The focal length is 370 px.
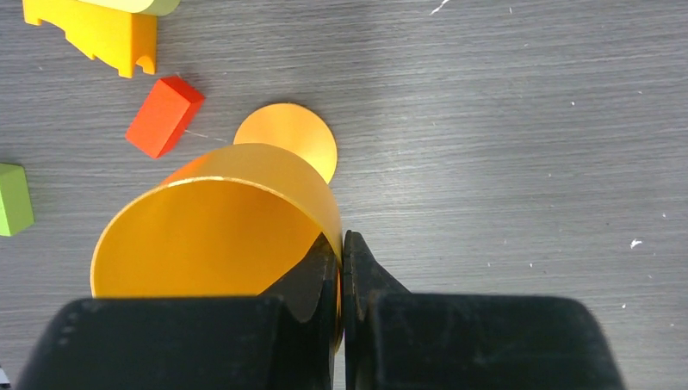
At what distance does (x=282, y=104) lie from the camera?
0.260 metres

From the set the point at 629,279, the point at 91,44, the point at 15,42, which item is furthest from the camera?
the point at 629,279

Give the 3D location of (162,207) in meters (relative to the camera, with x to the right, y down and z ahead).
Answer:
(-0.070, 0.005, 0.143)

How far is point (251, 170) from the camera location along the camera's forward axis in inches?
4.71

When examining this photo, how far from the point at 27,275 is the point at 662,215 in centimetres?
53.3

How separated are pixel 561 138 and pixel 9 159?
41.9cm

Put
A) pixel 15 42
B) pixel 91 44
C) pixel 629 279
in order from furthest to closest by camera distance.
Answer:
1. pixel 629 279
2. pixel 15 42
3. pixel 91 44

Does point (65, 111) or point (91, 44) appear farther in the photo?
point (65, 111)

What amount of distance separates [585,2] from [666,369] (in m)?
0.336

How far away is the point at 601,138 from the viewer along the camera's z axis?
264 millimetres

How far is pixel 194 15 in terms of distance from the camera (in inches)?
9.61

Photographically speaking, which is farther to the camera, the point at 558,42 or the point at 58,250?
the point at 58,250

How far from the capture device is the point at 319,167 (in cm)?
27.0

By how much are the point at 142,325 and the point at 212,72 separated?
255mm

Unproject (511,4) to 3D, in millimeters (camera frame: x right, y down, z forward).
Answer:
(107, -122, 234)

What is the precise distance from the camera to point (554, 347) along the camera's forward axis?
31mm

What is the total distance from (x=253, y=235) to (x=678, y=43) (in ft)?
0.962

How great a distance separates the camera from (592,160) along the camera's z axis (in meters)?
0.270

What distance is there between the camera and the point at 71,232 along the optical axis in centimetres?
31.0

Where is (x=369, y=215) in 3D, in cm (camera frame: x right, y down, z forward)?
(2.0, 1.6, 29.4)

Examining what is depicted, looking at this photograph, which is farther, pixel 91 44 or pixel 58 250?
pixel 58 250

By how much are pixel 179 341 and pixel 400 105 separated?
0.247 meters

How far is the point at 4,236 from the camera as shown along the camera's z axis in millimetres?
315
